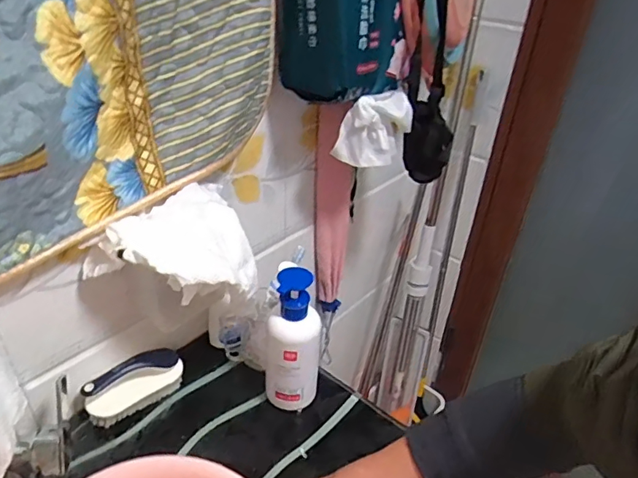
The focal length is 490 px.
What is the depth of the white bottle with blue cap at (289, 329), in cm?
64.7
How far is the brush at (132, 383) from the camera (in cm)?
66.7
